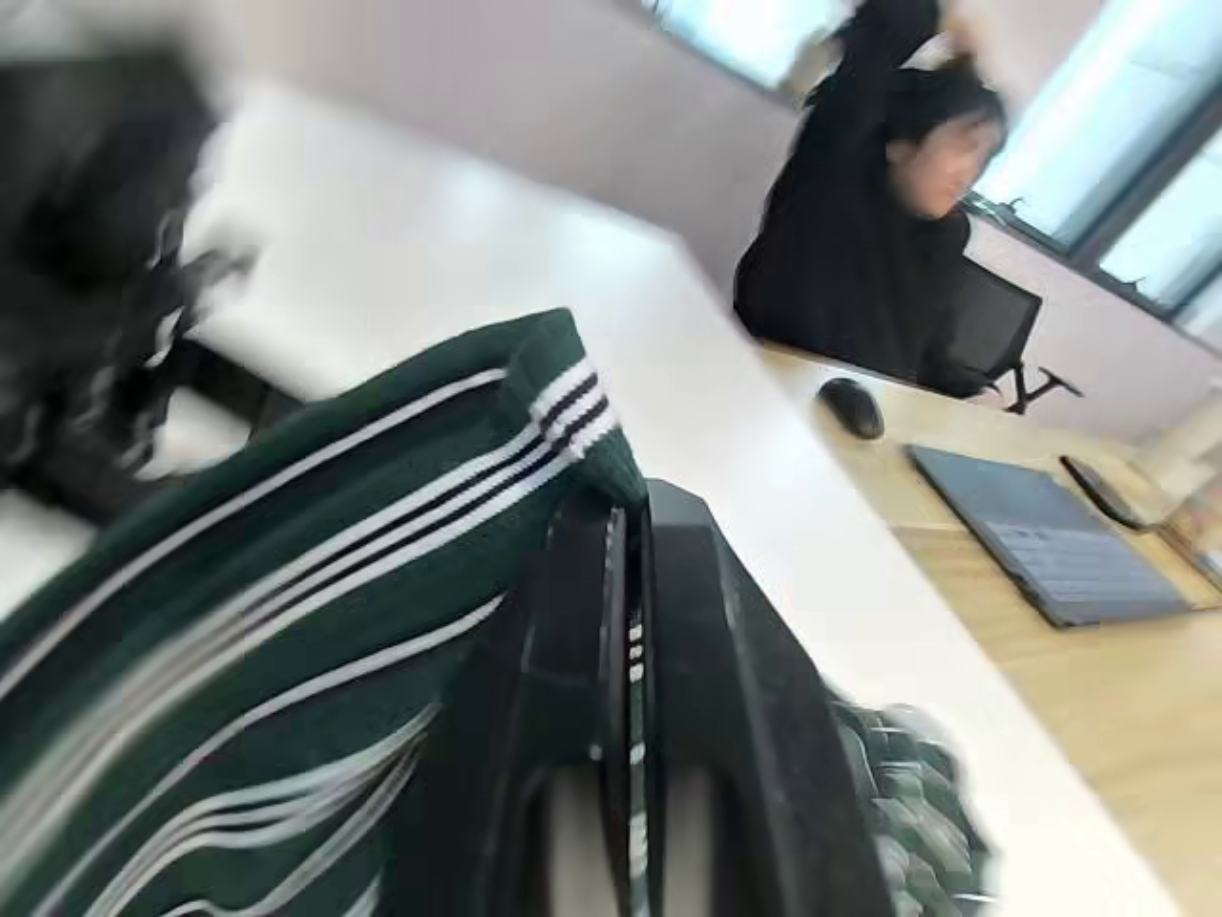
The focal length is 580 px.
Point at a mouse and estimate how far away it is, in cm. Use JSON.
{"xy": [846, 396], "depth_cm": 65.4}
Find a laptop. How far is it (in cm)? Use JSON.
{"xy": [1072, 564], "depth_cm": 61.4}
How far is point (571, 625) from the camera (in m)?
0.064
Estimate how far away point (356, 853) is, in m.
0.106
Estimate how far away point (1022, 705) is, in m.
0.396
